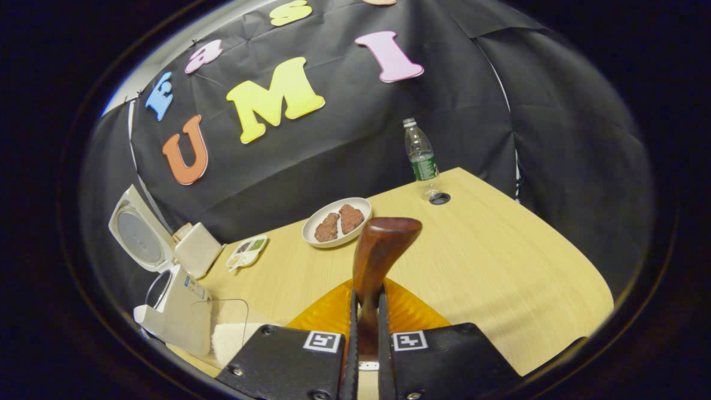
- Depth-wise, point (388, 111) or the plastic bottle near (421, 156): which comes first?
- the plastic bottle near (421, 156)
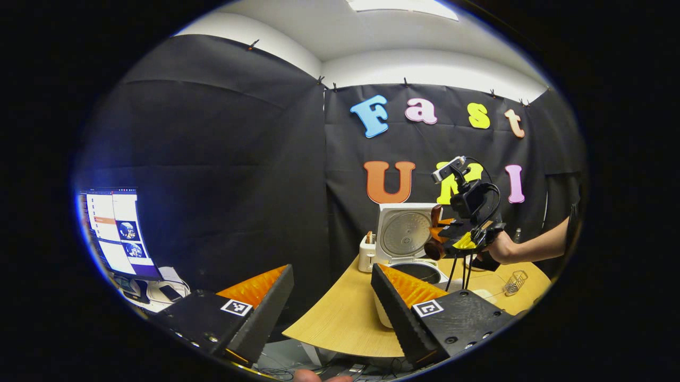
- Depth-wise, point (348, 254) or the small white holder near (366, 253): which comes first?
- the small white holder near (366, 253)
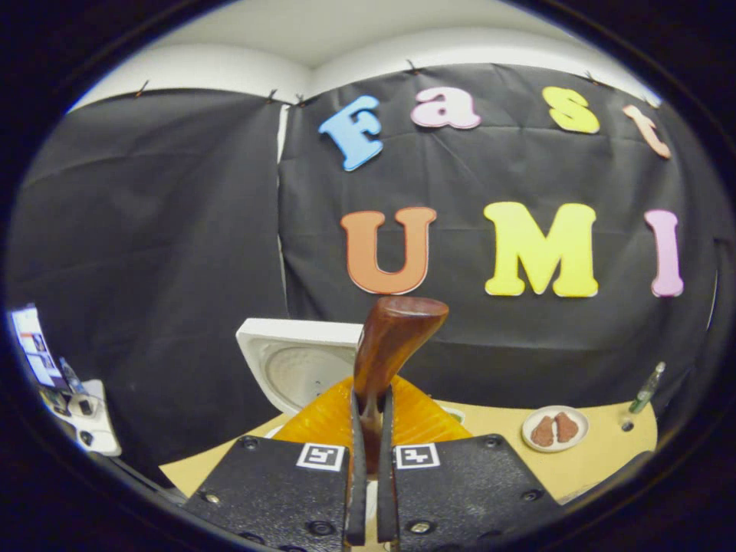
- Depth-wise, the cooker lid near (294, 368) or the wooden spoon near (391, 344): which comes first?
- the wooden spoon
